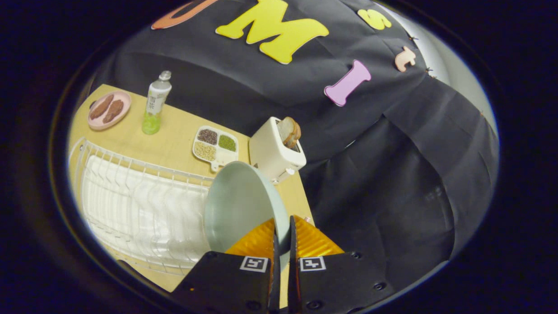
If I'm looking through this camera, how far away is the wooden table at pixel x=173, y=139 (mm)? It's 366 millimeters away.
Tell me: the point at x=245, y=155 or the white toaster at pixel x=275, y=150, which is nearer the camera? The white toaster at pixel x=275, y=150 is nearer.
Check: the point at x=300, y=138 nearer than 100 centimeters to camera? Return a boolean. True
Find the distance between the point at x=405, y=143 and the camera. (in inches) About 23.3 inches from the camera.
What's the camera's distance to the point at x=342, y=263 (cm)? 5.4 centimeters or so.
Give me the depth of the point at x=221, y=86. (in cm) Its depth is about 46.2 centimeters.
